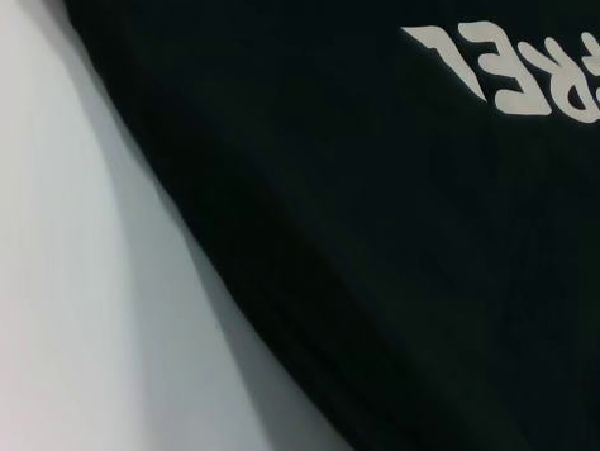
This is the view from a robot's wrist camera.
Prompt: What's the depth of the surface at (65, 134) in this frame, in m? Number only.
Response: 0.226

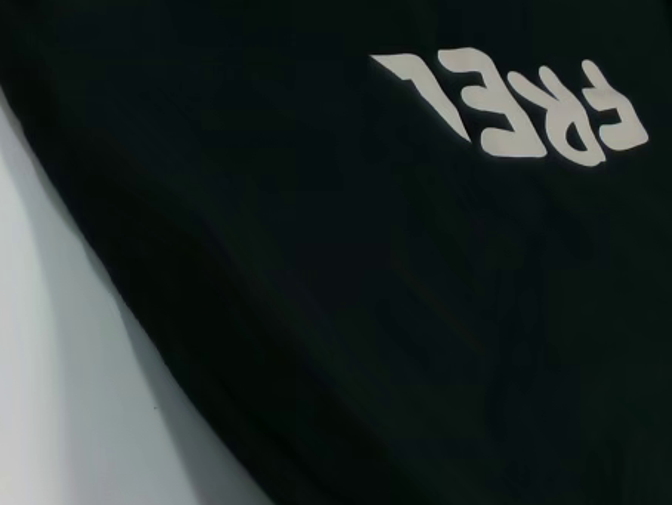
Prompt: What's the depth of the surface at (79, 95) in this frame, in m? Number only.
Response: 0.239

